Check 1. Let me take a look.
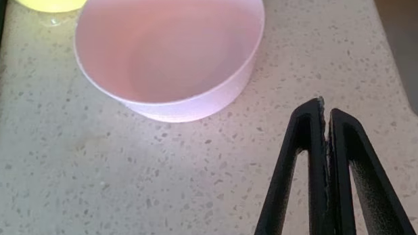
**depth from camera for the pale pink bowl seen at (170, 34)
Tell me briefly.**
Close to 324 millimeters.

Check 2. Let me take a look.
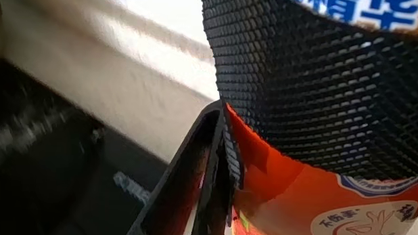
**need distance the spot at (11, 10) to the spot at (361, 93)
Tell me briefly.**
I get 445 millimeters.

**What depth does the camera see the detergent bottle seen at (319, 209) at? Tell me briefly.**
About 91 millimeters from the camera.

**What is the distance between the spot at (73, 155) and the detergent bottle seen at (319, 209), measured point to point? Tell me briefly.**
About 252 millimeters, straight-line.

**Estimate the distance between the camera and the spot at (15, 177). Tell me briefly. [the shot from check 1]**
Looks like 306 millimeters.

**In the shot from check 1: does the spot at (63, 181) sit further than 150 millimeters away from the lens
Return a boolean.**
True

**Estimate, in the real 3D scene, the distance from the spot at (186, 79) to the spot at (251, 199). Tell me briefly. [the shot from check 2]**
It's about 227 millimeters.

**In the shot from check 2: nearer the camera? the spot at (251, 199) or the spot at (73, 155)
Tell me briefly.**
Should be the spot at (251, 199).

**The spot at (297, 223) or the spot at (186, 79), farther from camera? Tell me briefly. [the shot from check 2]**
The spot at (186, 79), by depth.

